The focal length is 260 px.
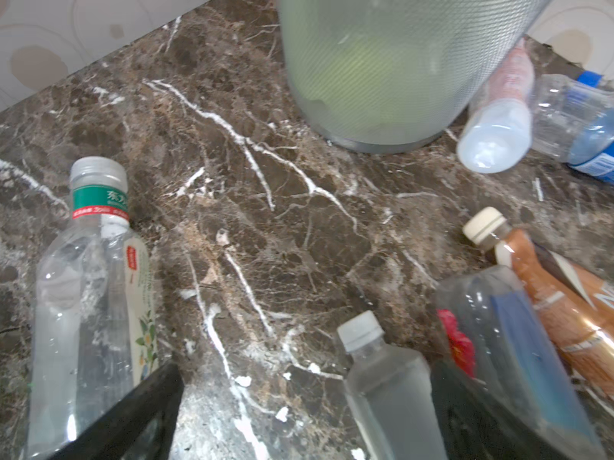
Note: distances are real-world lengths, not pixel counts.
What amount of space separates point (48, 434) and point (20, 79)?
420 millimetres

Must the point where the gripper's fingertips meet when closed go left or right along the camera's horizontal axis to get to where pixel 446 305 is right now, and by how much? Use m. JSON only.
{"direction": "right", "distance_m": 0.109}

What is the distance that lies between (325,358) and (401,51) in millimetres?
226

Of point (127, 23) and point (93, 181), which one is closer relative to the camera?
point (93, 181)

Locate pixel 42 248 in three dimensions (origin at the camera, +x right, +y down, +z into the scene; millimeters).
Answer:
(-257, 17, 249)

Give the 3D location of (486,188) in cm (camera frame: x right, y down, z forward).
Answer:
(19.0, -4.2, 27.3)

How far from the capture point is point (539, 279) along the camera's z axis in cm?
19.8

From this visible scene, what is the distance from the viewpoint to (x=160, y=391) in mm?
87

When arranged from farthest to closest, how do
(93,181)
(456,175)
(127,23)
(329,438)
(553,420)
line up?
(127,23) → (456,175) → (93,181) → (329,438) → (553,420)

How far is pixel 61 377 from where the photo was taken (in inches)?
6.37

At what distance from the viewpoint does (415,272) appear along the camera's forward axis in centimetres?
24.2

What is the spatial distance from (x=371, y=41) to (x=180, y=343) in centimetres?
26.5

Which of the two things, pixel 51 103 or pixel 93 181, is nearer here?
pixel 93 181

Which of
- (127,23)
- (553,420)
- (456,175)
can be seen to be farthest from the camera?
(127,23)

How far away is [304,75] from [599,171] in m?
0.302

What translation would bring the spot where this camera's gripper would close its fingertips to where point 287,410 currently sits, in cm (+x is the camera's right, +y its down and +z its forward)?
(-1.4, 8.4, 11.0)

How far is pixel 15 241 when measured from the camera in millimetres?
251

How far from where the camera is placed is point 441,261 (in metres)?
0.245

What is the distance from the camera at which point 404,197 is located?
0.880 feet

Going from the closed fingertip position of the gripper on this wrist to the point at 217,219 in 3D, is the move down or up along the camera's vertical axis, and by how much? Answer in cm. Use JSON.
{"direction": "up", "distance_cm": 6.0}

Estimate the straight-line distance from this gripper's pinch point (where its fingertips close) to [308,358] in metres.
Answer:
0.132

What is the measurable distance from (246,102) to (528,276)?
321mm

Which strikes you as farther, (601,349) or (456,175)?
(456,175)

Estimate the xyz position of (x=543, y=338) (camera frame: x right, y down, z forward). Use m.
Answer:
(0.157, 0.067, 0.172)

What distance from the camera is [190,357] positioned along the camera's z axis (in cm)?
21.7

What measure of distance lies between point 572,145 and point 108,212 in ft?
1.395

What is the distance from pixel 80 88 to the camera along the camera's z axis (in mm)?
314
